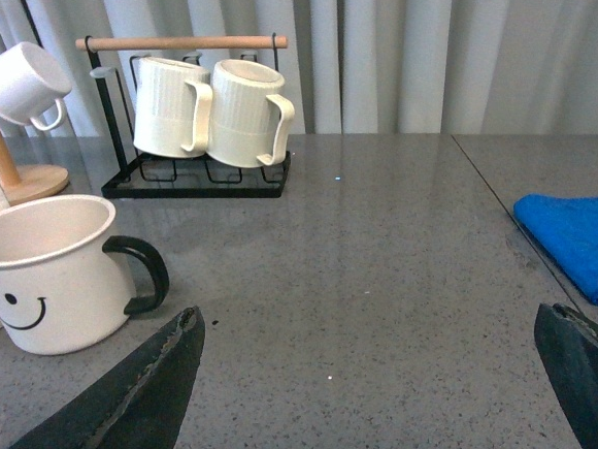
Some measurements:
Relative to the gripper, how far over to the left or right is the blue cloth seen at (597, 243)?
Right 9.5 inches
How far do the arm's fingertips sit from the cup seen at (59, 269)?
Approx. 9.3 inches
How far forward along the approach axis does the blue cloth seen at (597, 243) sit relative to the gripper's fingertips?
Approx. 9.4 inches
